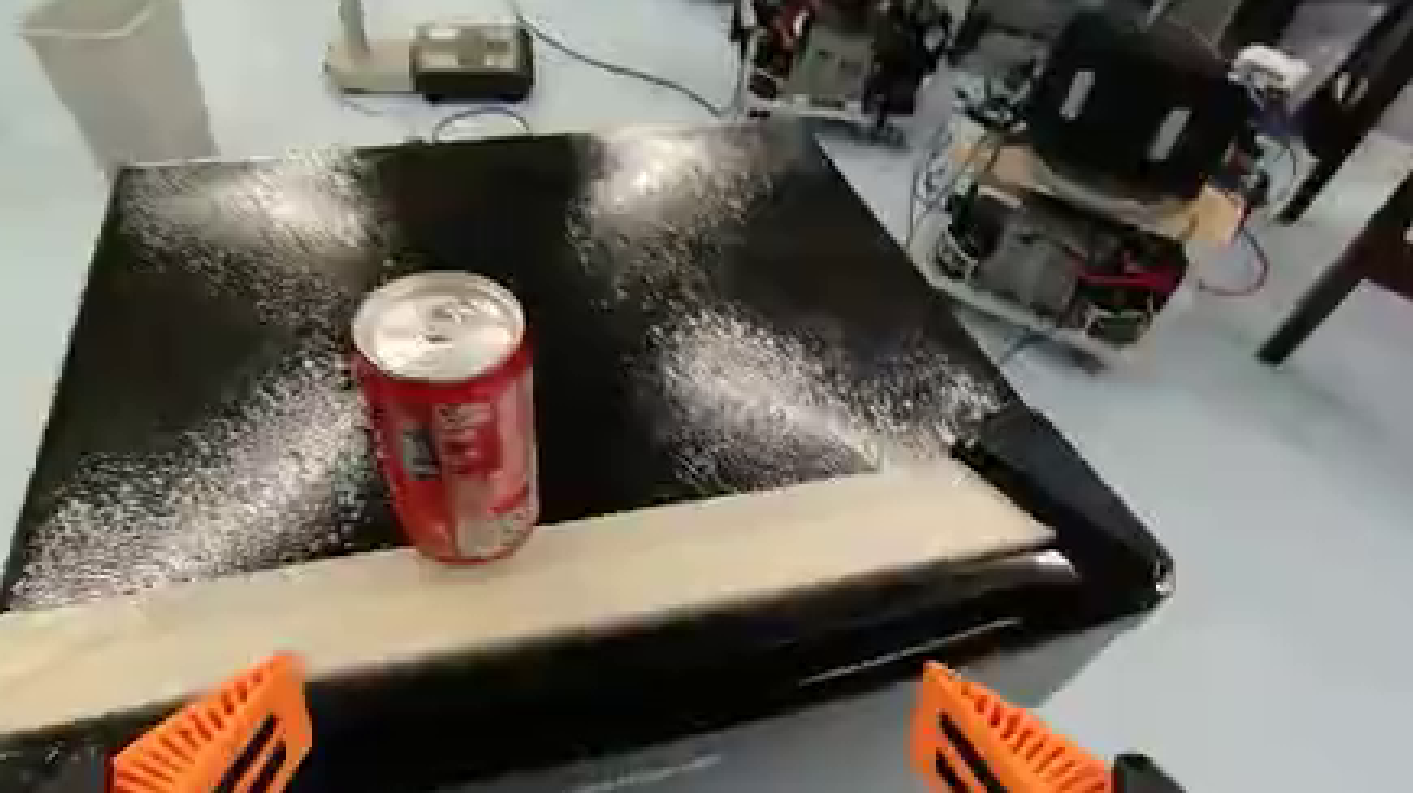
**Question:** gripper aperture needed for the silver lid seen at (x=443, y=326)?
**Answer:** 5.5 cm

